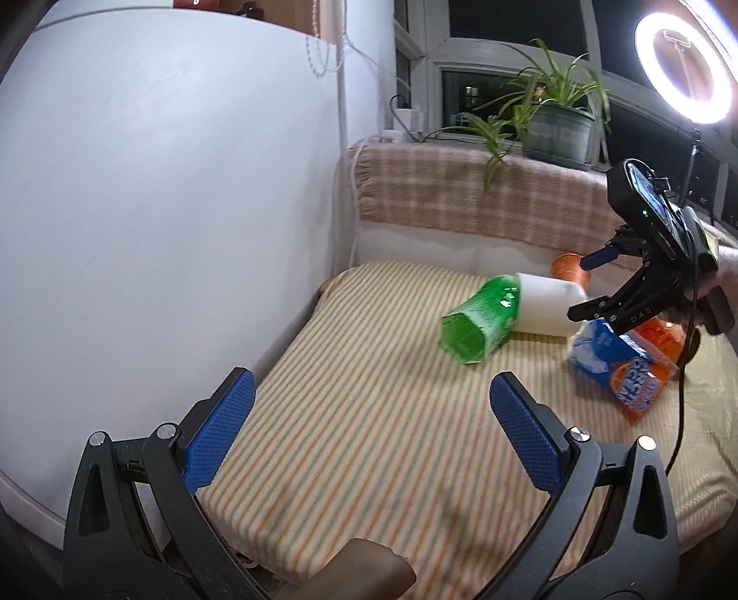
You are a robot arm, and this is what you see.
### Please tell me whether the spot at pixel (210,317) or the spot at pixel (292,190) is farther from the camera. Answer in a sentence.
That would be the spot at pixel (292,190).

### distance from camera to the spot at pixel (307,122)? Use m. Answer in a sentence.
It's roughly 0.340 m from the lens.

### What's the depth to the spot at pixel (244,435)? Use m. Tell me briefly.
0.217 m, roughly.

### How far into the scene is the spot at pixel (585,260), counting from the camera? Use m. Tell me briefly.
Somewhere near 0.262 m.

### What's the straight distance from the spot at pixel (458,292) over to the spot at pixel (210,317)? Use m. Tell me briefly.
Close to 0.328 m.

### How far away does the spot at pixel (293,377) sit from the point where this was shot? Use m. Answer in a sentence.
It's roughly 0.280 m from the lens.

### How far into the scene is the spot at pixel (458,292), counting from the camera? Use m. Tell me briefly.
Roughly 0.401 m.

### Measure the spot at pixel (307,122) to the spot at pixel (292,190), straight line. Use m. Tell me briefly.
About 0.105 m.

